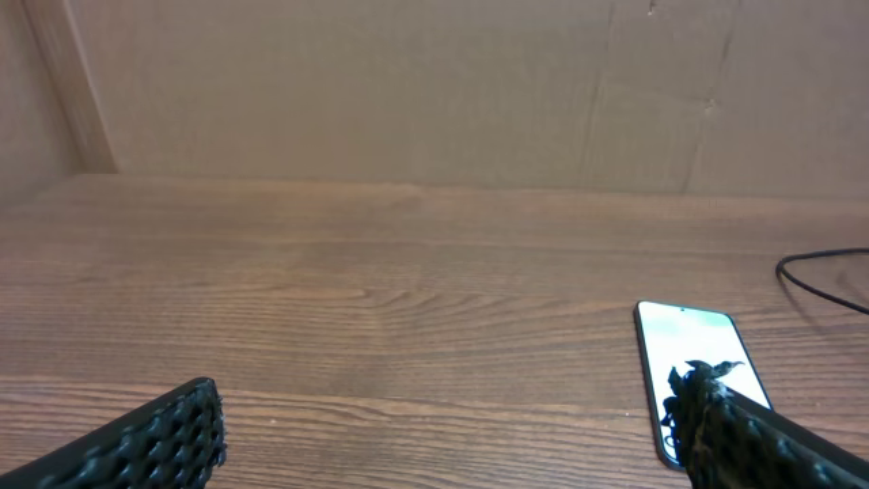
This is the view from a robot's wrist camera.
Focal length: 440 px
The gripper's remaining advance to be level with the phone at pixel (x=683, y=333) is 0.211 m.
To reach the phone at pixel (x=683, y=333), the hand has to go right.
